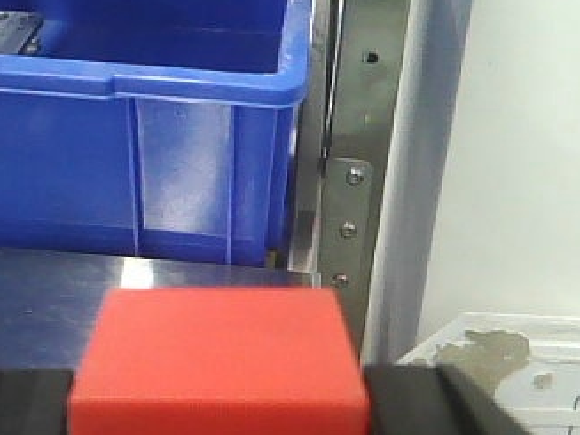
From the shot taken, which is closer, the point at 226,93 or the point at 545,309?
the point at 226,93

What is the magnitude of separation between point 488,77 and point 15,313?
45.4 cm

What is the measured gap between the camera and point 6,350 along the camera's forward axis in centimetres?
50.2

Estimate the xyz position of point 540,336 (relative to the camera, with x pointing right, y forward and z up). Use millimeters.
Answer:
(235, 863, -112)

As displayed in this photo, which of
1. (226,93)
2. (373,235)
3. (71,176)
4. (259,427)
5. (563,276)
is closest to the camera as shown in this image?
(259,427)

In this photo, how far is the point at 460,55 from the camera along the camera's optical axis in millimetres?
775

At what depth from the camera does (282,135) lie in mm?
572

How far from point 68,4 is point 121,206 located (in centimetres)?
45.7

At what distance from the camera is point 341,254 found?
74.3cm

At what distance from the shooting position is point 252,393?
0.303 ft

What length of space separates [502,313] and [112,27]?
51.3 centimetres

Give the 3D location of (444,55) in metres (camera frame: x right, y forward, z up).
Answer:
(0.142, 0.826, 0.150)

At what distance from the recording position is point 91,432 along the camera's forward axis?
0.301ft

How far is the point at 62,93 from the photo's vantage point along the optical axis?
527 mm

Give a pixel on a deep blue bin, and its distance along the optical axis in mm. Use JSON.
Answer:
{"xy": [59, 41], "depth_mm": 932}

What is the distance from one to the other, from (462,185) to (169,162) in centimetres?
34.2

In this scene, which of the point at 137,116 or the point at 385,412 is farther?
the point at 137,116

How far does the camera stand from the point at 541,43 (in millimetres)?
756
